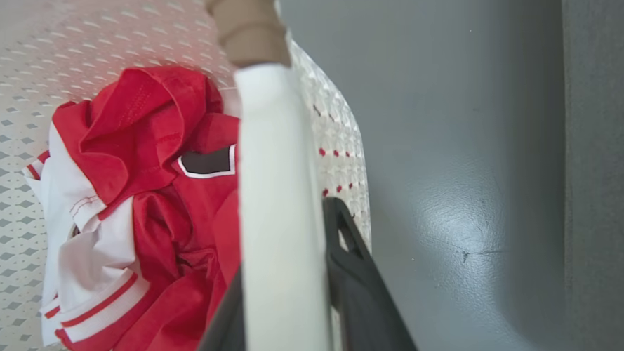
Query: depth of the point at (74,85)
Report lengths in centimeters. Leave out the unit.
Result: 21.6
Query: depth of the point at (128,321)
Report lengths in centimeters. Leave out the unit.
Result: 17.6
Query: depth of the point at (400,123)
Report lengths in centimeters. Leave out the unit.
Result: 32.1
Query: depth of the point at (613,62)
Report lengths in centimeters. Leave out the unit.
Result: 19.8
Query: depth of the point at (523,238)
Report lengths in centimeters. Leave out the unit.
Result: 32.4
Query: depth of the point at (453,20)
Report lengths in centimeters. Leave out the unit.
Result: 30.8
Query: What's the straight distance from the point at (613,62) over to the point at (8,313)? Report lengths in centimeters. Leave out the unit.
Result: 40.8
